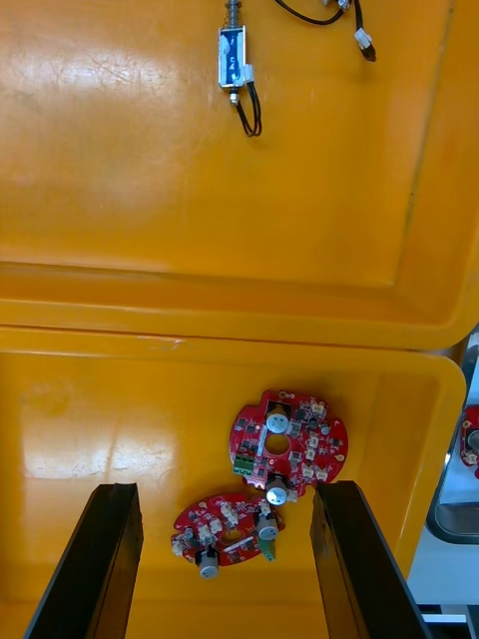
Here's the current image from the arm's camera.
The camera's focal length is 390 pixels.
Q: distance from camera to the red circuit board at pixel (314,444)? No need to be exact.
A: Maybe 30 centimetres.
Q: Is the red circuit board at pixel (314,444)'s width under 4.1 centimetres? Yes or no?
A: no
